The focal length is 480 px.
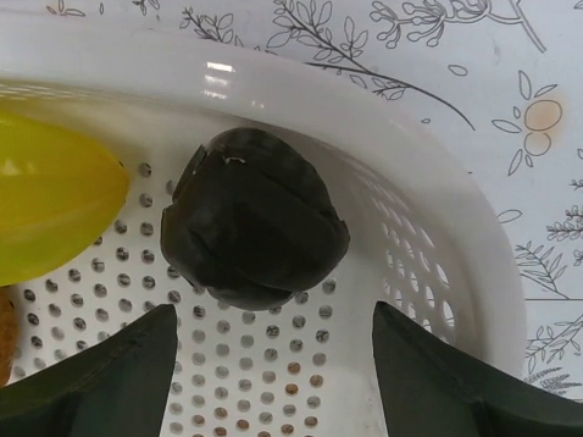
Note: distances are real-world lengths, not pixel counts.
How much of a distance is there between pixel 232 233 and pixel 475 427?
8.3cm

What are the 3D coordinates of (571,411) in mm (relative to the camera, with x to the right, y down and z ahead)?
(40, 28, 67)

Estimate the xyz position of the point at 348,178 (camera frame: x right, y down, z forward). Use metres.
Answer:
(0.020, -0.014, 0.174)

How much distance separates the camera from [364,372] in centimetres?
20.3

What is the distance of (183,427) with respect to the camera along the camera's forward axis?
22.2cm

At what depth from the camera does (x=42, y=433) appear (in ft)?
0.203

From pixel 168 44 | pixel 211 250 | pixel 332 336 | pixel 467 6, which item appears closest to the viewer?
pixel 168 44

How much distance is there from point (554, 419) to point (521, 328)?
51 mm

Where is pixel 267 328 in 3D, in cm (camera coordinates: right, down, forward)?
(-1.0, 4.8, 20.7)

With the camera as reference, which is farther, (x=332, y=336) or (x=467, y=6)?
(x=332, y=336)

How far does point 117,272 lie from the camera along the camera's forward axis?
196mm

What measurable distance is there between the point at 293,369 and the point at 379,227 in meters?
0.081

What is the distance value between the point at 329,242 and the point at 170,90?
0.067 meters

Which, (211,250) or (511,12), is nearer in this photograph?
(211,250)

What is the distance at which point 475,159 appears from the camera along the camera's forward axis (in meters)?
0.180

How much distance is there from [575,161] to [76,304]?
20.8 cm

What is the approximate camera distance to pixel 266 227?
0.135 metres

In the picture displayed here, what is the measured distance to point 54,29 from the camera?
9.0 centimetres

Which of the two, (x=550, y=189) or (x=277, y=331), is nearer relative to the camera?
(x=550, y=189)

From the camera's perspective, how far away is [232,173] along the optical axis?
13.3cm

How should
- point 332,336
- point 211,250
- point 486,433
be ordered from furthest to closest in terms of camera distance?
point 332,336
point 211,250
point 486,433

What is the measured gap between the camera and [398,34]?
0.168m

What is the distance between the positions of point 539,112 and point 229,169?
0.115 m
